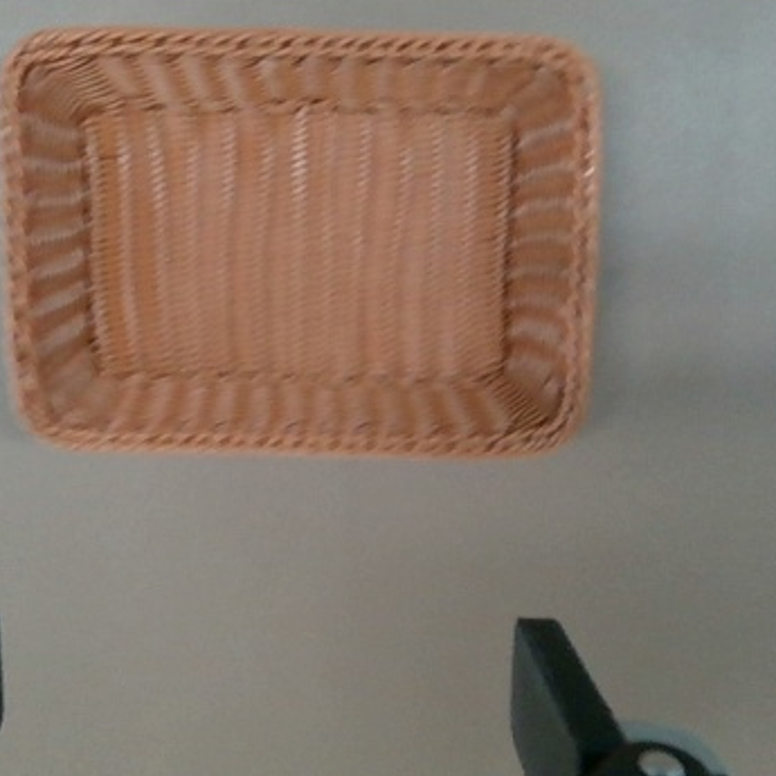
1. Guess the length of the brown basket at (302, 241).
13.6in.
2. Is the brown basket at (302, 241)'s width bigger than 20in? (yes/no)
No.
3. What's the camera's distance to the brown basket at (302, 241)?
22.3in.
